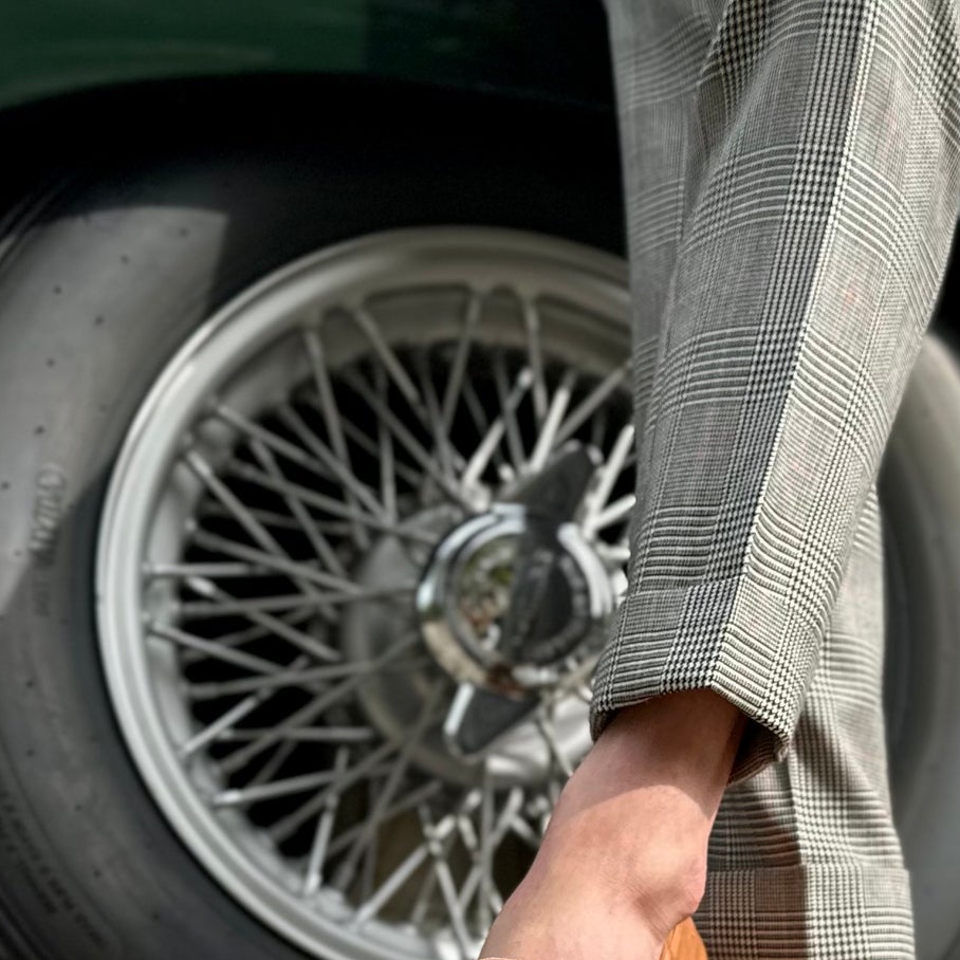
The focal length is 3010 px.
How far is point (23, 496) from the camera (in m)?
1.594
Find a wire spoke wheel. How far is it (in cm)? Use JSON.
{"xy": [372, 584], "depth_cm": 174.7}
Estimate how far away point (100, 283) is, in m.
1.619
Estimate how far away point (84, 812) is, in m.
1.571
